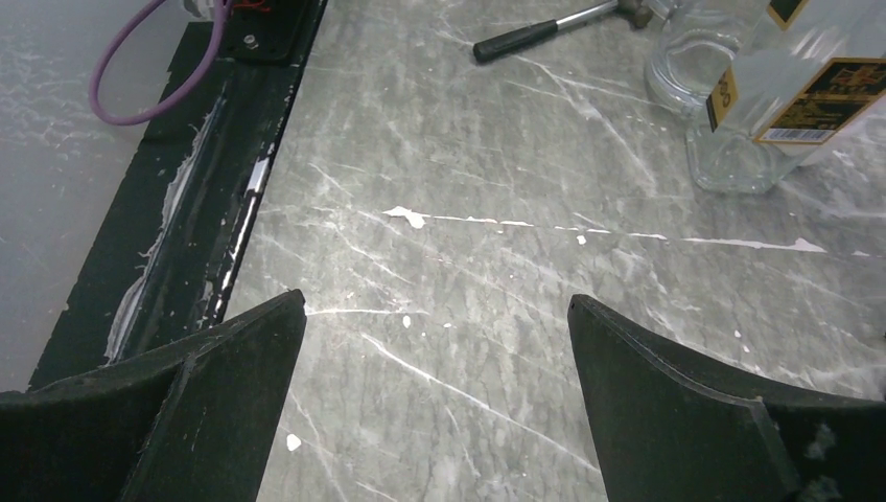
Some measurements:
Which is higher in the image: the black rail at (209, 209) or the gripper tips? the black rail at (209, 209)
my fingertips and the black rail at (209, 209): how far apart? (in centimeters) 29.0
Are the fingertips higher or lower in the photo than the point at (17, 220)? lower
